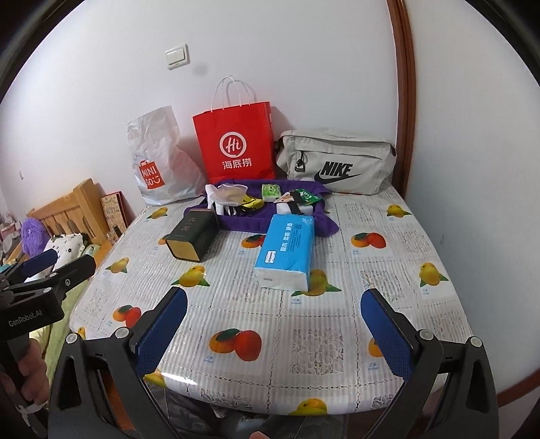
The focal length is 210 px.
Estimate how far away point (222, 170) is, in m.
0.66
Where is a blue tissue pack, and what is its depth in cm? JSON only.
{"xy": [284, 261], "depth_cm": 33.9}
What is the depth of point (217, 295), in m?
0.36
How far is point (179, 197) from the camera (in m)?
0.64
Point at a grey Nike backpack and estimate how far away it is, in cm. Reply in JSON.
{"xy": [351, 163], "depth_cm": 55.5}
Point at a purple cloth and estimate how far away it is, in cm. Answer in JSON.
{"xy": [257, 223], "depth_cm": 48.3}
